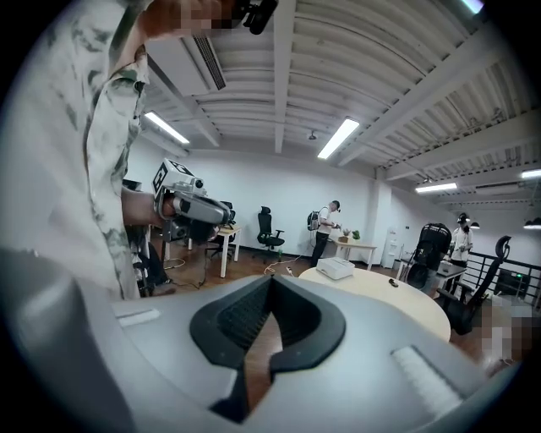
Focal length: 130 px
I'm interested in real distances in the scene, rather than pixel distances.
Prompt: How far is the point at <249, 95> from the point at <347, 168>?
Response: The estimated distance from the point at <347, 168> to the point at <249, 95> is 2.95 meters.

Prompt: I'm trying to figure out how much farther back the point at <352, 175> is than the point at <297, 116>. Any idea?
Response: The front-to-back separation from the point at <297, 116> back to the point at <352, 175> is 1.17 meters.

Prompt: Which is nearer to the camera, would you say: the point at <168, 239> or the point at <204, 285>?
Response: Looking at the point at <168, 239> and the point at <204, 285>, the camera sits closer to the point at <168, 239>.

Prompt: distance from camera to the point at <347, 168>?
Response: Looking through the camera, the point at <347, 168> is about 3.12 meters away.

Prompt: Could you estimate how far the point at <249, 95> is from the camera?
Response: The picture puts the point at <249, 95> at a depth of 1.64 meters.

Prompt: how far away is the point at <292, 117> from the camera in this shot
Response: Seen from the camera, the point at <292, 117> lies at a depth of 2.06 meters.

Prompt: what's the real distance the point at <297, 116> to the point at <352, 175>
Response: The point at <352, 175> lies at a distance from the point at <297, 116> of about 2.25 meters.

